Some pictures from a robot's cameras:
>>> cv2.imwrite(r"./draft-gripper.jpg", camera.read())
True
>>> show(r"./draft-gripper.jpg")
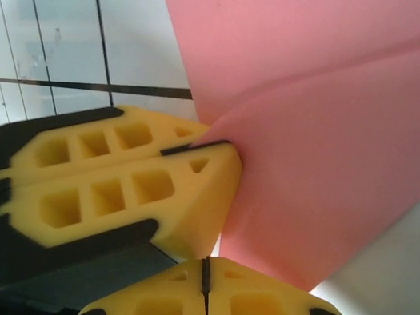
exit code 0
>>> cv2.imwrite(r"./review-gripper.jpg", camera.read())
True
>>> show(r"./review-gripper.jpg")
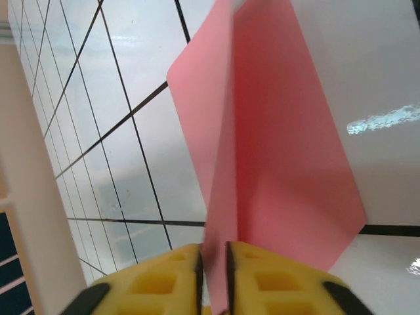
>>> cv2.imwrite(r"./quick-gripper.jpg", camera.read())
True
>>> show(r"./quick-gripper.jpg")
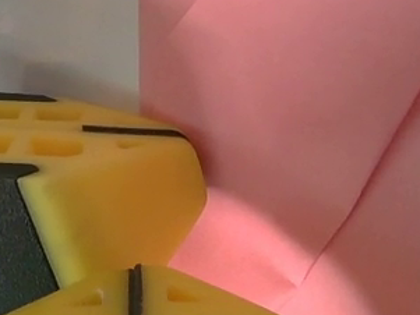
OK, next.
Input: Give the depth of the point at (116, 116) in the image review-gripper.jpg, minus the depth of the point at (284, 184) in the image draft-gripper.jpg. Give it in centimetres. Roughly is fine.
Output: 16 cm
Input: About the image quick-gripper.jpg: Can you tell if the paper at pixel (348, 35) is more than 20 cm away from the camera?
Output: no
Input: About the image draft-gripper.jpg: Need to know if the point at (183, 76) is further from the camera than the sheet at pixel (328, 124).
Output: yes
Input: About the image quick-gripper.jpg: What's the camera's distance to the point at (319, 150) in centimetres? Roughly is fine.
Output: about 11 cm
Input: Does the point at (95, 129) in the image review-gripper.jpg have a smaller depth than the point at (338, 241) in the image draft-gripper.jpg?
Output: no
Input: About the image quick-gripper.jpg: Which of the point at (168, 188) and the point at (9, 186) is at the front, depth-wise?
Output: the point at (9, 186)
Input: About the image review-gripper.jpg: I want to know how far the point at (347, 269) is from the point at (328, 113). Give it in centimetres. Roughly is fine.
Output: about 7 cm
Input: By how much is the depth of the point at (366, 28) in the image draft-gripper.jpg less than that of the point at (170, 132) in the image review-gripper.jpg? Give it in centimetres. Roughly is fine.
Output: 12 cm
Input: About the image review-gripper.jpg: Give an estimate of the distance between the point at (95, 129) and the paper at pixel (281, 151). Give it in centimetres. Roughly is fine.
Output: about 26 cm
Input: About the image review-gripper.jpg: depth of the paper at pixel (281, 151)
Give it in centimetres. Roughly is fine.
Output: about 12 cm
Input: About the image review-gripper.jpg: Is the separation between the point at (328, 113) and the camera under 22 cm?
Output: yes
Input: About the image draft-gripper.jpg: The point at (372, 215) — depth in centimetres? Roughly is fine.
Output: about 8 cm
